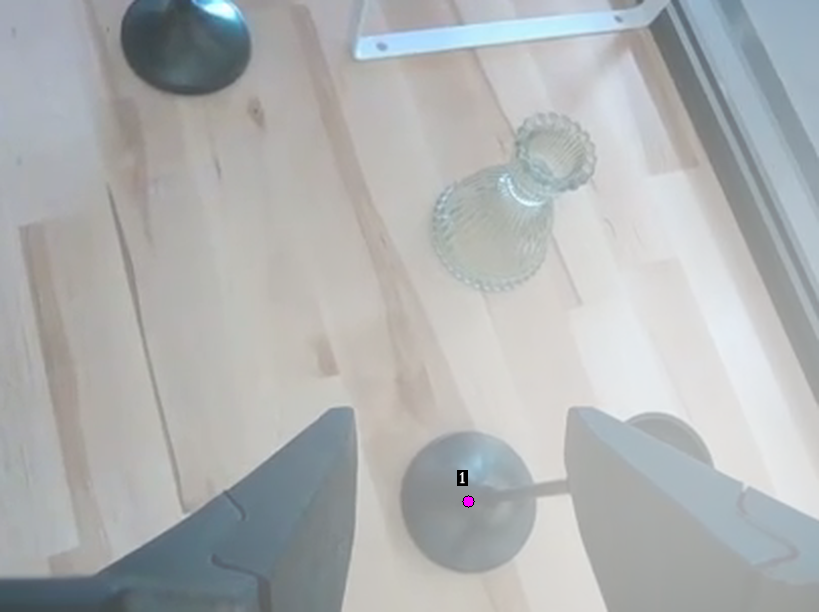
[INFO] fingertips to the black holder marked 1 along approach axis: 17 cm
